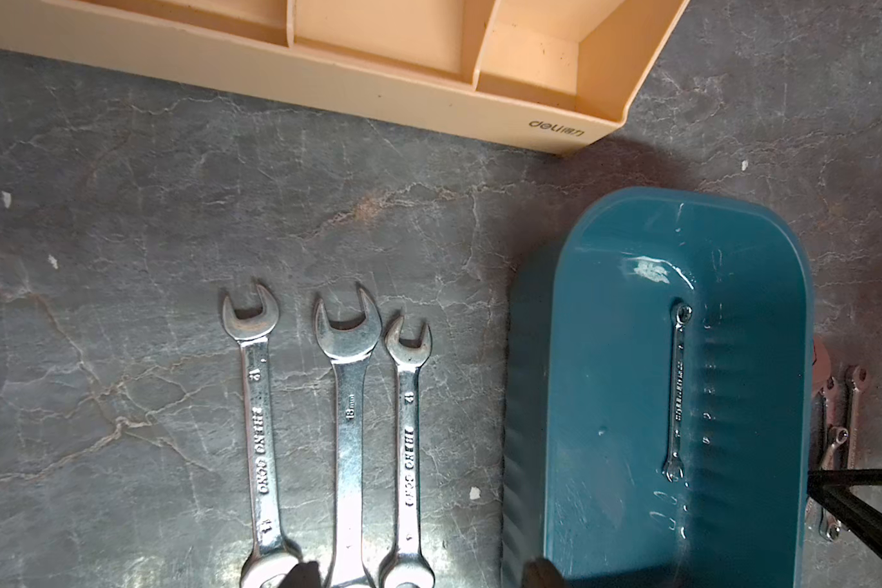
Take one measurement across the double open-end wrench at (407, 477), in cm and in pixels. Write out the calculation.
Real size ≈ 12.1 cm
Opposite edges: (407, 346), (407, 583)
Apparent size = 583 − 346 = 237 px
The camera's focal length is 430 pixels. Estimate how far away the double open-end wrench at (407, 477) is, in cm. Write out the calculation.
Distance = focal length × real size / apparent size = 430 × 12.1 / 237 = 22.0 cm
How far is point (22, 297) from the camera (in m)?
0.187
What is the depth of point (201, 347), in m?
0.209
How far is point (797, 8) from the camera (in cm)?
32.0
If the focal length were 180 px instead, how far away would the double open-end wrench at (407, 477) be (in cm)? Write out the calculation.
Distance = focal length × real size / apparent size = 180 × 12.1 / 237 = 9.2 cm
